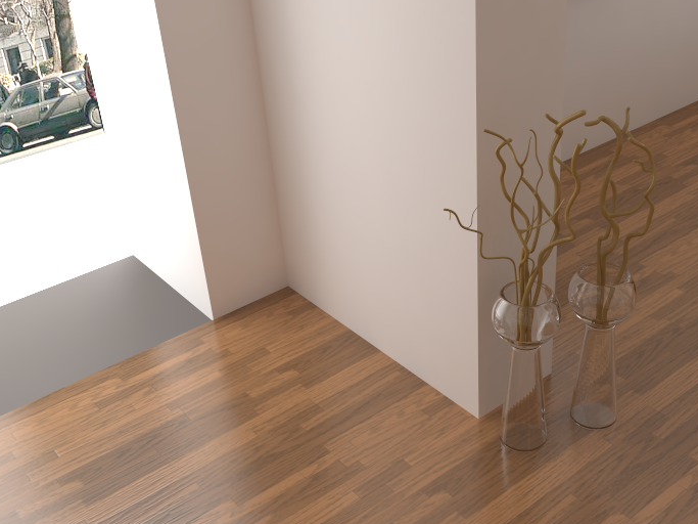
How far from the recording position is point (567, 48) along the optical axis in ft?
13.9

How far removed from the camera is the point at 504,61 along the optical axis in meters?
2.40

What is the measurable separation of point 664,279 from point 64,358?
2.59m

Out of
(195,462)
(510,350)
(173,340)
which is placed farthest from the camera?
(173,340)

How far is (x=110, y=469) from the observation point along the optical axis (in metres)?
2.90

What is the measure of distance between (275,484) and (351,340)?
754 mm

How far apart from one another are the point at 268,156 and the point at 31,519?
1489 mm

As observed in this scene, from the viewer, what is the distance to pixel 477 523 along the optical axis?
2573 millimetres

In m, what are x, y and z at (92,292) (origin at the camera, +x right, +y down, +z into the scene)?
(-1.12, 0.13, 4.04)

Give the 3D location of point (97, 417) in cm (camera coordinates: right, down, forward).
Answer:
(-85, 52, 312)

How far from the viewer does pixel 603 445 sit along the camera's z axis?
9.16ft

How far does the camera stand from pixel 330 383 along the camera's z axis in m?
3.17

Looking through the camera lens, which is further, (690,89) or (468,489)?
(690,89)

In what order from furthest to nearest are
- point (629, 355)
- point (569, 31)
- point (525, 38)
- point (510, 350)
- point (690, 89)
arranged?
1. point (690, 89)
2. point (569, 31)
3. point (629, 355)
4. point (510, 350)
5. point (525, 38)

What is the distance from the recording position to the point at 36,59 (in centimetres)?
493

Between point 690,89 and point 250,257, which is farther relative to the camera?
point 690,89

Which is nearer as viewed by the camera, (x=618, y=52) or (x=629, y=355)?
(x=629, y=355)

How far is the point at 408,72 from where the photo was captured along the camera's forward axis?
2.58 metres

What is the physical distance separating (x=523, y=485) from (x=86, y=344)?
2.24 meters

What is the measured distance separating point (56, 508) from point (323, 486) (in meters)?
0.80

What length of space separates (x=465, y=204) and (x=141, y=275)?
203 centimetres

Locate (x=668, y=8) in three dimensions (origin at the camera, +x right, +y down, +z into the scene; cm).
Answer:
(167, -132, 462)

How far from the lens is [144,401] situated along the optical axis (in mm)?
3173
